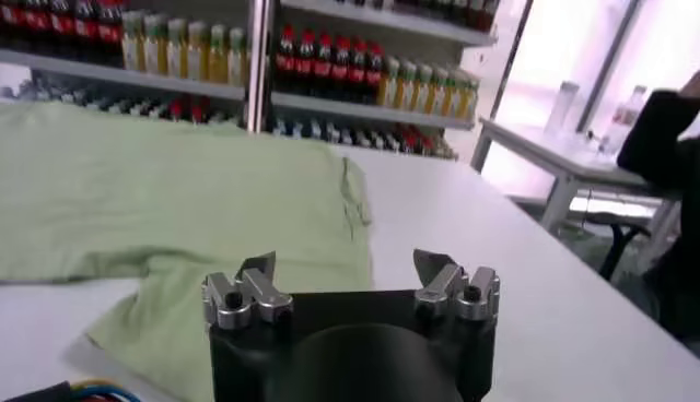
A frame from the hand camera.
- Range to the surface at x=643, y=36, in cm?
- 215cm
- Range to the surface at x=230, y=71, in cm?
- 117cm
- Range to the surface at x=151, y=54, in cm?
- 113cm
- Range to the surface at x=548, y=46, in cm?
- 212cm
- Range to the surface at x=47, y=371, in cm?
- 27cm
